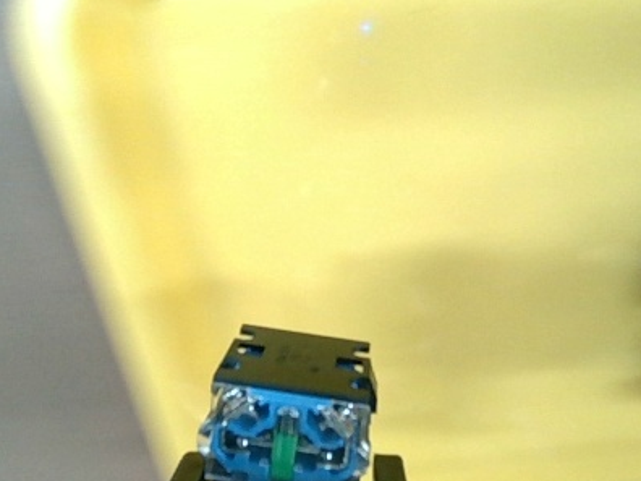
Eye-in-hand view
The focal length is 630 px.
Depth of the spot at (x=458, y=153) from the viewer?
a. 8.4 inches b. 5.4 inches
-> a
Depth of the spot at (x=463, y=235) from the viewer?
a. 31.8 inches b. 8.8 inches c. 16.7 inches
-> b
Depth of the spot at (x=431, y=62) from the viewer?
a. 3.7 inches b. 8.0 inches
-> b
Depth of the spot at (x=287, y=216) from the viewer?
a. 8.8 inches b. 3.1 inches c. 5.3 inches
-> a
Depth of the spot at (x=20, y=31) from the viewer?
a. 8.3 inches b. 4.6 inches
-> a
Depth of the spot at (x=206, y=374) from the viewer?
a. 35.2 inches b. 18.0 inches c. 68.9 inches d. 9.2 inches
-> d
